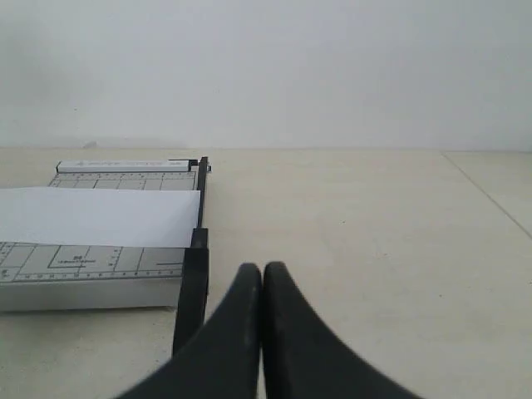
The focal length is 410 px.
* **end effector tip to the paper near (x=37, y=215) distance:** 39 cm
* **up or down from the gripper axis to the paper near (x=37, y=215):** down
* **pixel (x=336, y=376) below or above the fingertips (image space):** below
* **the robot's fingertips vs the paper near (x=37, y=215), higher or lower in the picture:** lower
